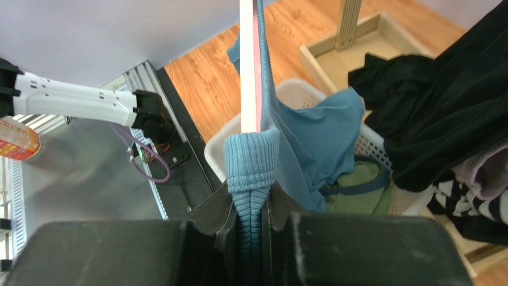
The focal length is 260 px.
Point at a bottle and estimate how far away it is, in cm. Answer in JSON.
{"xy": [20, 142], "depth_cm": 69.9}
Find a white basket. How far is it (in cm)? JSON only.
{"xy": [299, 94], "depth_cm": 55.9}
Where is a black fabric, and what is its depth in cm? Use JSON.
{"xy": [441, 121], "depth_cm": 26.2}
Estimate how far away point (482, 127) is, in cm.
20.6
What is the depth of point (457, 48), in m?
0.478
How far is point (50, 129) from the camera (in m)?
0.790
